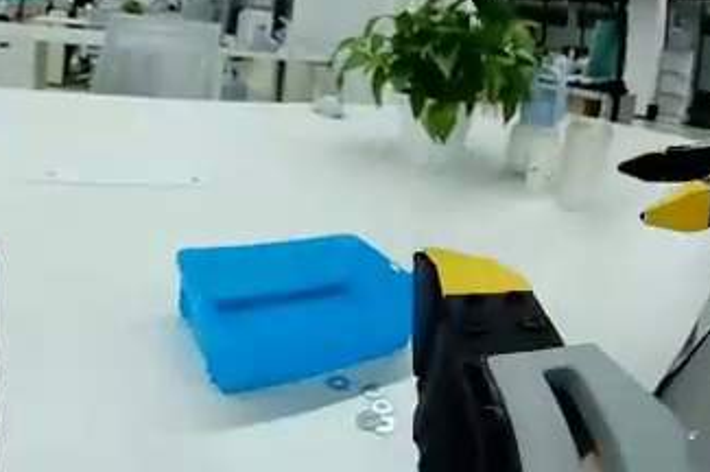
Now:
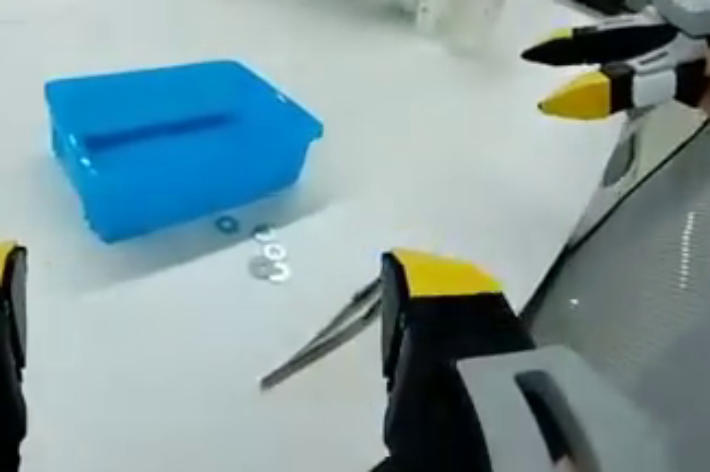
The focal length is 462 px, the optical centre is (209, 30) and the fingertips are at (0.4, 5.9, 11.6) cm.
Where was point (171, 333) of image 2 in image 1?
out of view
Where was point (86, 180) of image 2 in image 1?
[211, 339]
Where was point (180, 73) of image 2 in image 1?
[303, 246]
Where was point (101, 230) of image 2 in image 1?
[222, 383]
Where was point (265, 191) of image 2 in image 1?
[375, 353]
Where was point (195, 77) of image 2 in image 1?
[317, 250]
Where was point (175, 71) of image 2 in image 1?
[299, 244]
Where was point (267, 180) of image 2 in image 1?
[378, 343]
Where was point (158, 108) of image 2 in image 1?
[281, 277]
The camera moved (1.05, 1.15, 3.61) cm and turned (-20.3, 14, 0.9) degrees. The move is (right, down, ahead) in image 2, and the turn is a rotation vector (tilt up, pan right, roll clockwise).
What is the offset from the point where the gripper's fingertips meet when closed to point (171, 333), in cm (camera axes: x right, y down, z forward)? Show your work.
Same point in image 1: out of view, so can't triangulate
Estimated depth ≈ 19.9 cm
Right of the camera ≈ -1.9 cm
Down from the camera ≈ 15.4 cm
From the fingertips = (right, down, depth) - fingertips = (-1.9, 15.4, 19.9) - (0.4, 5.9, 11.6) = (-2.3, 9.5, 8.3) cm
Between the fingers? no
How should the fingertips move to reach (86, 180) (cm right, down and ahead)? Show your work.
Same point in image 1: (211, 339)
Lens distortion: too large to triangulate
Estimated depth ≈ 23.6 cm
Right of the camera ≈ -6.7 cm
Down from the camera ≈ 8.1 cm
From the fingertips = (right, down, depth) - fingertips = (-6.7, 8.1, 23.6) - (0.4, 5.9, 11.6) = (-7.1, 2.2, 12.0) cm
Between the fingers? no
